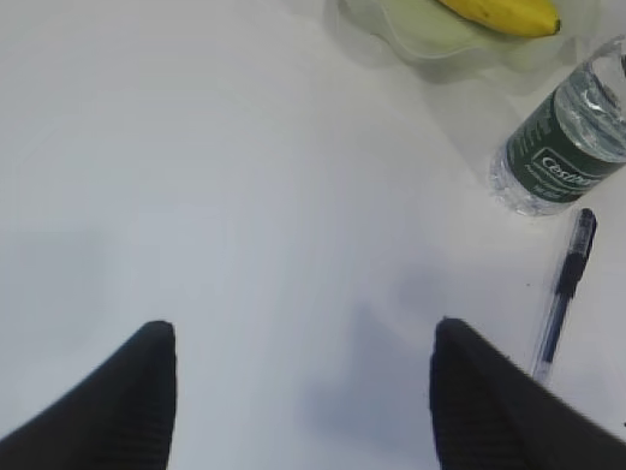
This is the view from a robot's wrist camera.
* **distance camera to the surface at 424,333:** 14.2 in
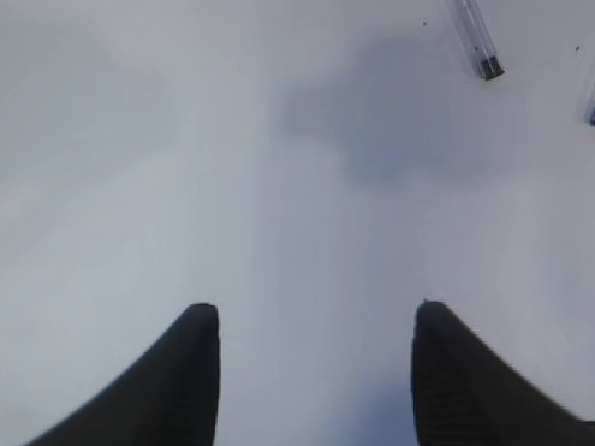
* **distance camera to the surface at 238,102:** 9.7 in
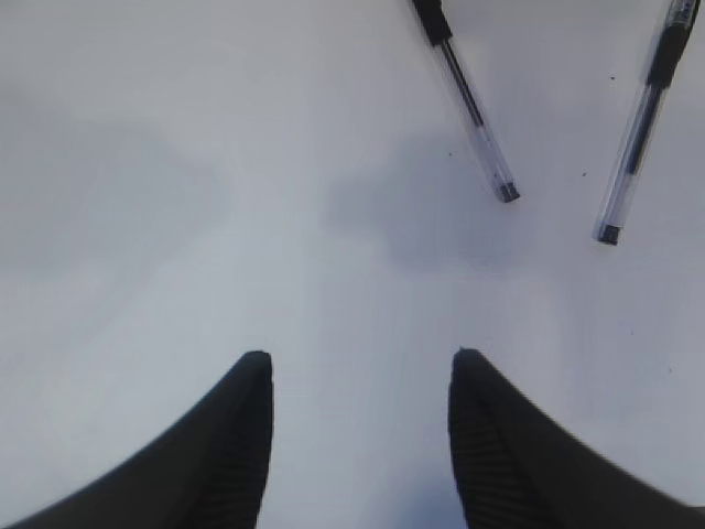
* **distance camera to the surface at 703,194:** 11.1 in
